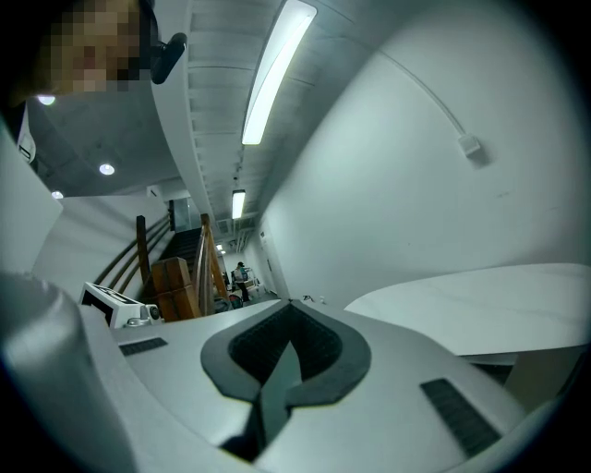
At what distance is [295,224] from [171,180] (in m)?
4.92

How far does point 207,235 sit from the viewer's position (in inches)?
86.99

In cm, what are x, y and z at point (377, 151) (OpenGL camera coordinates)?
(52.2, 52.7, -74.6)

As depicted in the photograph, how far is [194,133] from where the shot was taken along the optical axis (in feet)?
3.43

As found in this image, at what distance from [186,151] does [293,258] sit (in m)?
1.95

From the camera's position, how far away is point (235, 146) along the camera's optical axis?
1.46 m

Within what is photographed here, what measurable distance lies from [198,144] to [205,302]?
1.60 metres

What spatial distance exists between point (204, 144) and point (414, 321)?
2.17 meters

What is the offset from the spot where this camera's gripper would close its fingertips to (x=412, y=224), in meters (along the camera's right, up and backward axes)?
(0.691, 0.106, -0.574)

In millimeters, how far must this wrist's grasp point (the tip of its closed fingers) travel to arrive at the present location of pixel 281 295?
3526

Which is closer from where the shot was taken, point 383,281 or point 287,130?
point 383,281

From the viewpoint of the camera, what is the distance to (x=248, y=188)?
2510mm

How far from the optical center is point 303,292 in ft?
7.13

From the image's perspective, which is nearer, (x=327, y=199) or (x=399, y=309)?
(x=399, y=309)

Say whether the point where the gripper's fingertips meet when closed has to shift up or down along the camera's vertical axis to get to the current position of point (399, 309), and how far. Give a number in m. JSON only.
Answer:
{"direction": "down", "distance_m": 0.288}

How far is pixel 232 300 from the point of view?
127.81 inches

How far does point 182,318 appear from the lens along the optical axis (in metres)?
0.49

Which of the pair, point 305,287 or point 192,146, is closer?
point 192,146

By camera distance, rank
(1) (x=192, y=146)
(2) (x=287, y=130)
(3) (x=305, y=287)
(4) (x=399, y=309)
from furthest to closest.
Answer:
(3) (x=305, y=287)
(2) (x=287, y=130)
(1) (x=192, y=146)
(4) (x=399, y=309)

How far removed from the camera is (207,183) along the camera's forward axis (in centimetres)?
188.7

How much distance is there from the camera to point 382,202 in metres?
0.82

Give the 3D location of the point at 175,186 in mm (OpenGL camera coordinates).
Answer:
(-4353, 1738, -3991)

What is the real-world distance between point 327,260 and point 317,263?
0.699 ft

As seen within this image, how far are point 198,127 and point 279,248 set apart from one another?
2.18 m

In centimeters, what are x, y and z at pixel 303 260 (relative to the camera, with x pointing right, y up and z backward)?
(10.4, -36.6, -193.1)

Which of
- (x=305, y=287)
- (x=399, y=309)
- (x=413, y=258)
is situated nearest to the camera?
(x=399, y=309)

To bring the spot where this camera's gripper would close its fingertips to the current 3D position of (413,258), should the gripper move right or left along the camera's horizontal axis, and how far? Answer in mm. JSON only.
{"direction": "right", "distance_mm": 733}
